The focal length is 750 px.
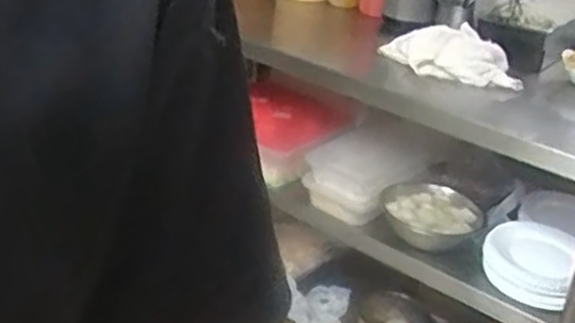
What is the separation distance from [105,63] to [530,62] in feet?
5.201

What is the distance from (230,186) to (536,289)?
1.226 m

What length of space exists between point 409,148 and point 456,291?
0.430 m

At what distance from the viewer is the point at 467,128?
1.302m

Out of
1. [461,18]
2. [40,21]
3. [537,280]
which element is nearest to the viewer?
[40,21]

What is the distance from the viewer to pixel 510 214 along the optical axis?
1.666m

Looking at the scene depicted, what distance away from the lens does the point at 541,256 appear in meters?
1.429

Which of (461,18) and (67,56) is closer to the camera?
(67,56)

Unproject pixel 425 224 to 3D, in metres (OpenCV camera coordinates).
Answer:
(0.283, 0.129, 1.535)

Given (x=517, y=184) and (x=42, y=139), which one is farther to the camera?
(x=517, y=184)

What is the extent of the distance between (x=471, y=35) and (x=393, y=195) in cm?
38.3

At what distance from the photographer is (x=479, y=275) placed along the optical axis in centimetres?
143.7

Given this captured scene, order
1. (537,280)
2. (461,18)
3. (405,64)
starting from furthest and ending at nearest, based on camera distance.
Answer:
(461,18)
(405,64)
(537,280)

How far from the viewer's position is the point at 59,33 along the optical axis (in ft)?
0.593

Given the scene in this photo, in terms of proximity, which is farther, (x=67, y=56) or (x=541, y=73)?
(x=541, y=73)

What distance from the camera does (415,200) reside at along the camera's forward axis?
1.603 m

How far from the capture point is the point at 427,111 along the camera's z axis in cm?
138.0

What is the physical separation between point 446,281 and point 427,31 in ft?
1.715

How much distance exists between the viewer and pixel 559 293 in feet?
4.466

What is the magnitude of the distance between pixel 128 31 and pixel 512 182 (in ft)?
5.305

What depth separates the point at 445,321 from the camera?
1761mm

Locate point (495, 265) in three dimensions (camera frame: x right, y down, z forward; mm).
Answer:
(398, 200, 1434)

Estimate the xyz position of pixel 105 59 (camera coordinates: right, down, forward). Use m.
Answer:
(-0.046, -0.026, 0.191)
